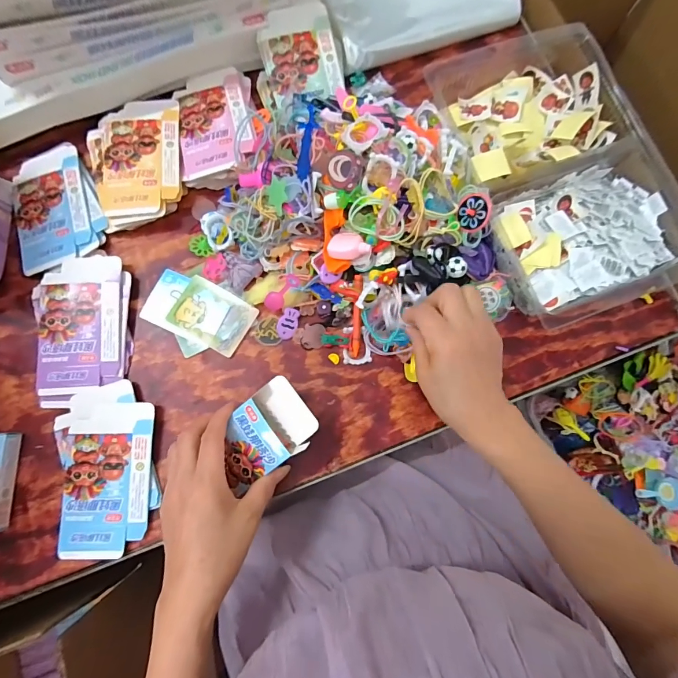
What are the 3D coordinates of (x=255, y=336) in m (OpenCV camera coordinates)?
(-0.093, -0.003, 0.419)

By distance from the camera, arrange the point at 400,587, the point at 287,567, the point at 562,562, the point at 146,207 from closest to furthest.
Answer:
the point at 400,587 < the point at 562,562 < the point at 287,567 < the point at 146,207

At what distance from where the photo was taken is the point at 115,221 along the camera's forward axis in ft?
1.381

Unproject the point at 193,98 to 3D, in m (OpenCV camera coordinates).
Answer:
(-0.175, -0.290, 0.450)

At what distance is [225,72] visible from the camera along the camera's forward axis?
459 millimetres

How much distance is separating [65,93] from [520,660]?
2.099ft

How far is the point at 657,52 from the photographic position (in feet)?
2.555

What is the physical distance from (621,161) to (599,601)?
45.7cm

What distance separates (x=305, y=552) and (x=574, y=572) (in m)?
0.241

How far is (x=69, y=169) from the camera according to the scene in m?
0.440

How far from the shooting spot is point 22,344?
16.28 inches

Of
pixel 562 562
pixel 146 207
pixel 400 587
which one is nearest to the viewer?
pixel 400 587

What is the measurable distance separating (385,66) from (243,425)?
0.482 m

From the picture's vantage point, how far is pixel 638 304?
1.440ft

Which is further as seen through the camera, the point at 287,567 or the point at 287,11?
the point at 287,11

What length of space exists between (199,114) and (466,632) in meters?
0.544

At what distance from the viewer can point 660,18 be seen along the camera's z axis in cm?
74.9

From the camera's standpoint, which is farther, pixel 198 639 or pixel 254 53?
pixel 254 53

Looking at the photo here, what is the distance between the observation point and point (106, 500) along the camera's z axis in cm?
37.4

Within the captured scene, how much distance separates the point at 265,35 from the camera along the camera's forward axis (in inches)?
17.30

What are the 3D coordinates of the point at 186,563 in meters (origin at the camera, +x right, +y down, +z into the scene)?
(-0.117, 0.172, 0.287)

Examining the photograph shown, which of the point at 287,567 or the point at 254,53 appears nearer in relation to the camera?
the point at 287,567

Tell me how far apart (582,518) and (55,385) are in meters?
0.522
